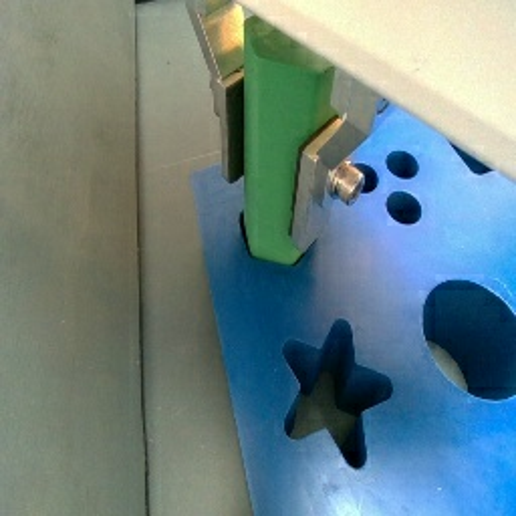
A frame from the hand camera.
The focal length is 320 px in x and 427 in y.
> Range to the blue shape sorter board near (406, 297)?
146mm
